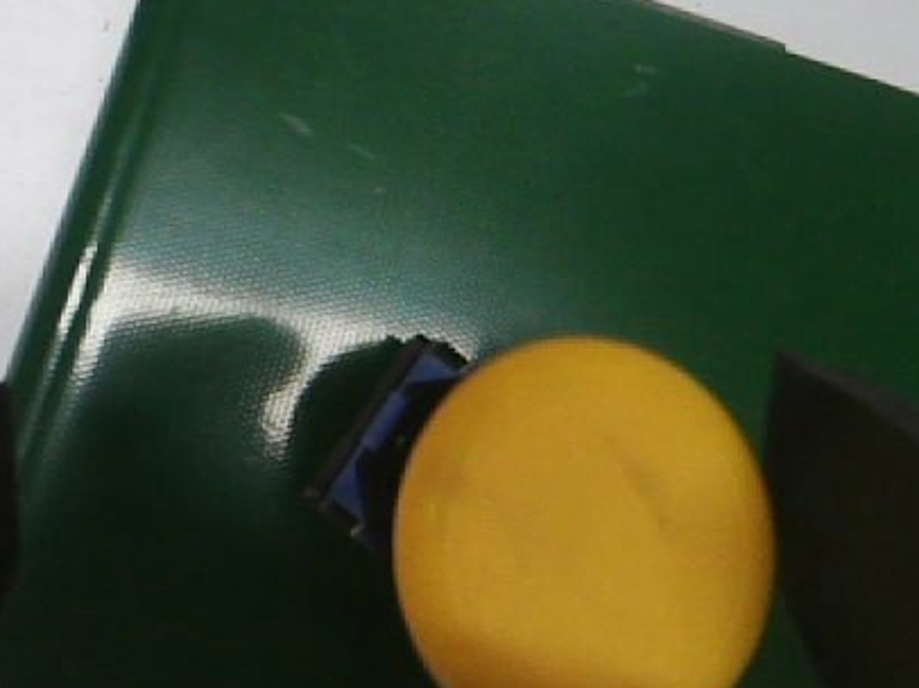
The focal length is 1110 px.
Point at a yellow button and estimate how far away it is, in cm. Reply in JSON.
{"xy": [585, 537], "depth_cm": 10.7}
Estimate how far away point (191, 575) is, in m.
0.17
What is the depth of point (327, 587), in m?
0.18
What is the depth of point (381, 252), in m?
0.19
